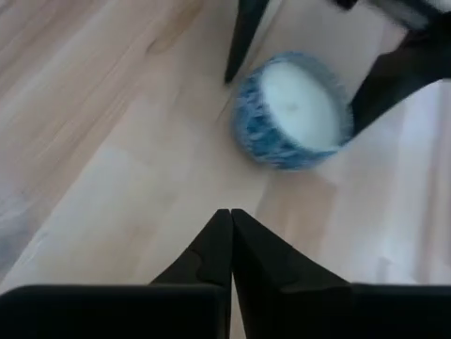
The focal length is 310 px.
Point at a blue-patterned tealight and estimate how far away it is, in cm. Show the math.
Pixel: (265, 130)
Edges: (252, 74), (331, 153)
Span in the image = sqrt((331 - 252)^2 + (153 - 74)^2) = 112 px
Actual span ≈ 5.8 cm
Depth = focal length * actual span / span in the image = 310 * 5.8 / 112 = 16.1 cm
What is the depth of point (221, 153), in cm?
17.3
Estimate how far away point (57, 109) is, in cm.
14.1
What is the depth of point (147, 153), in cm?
15.2
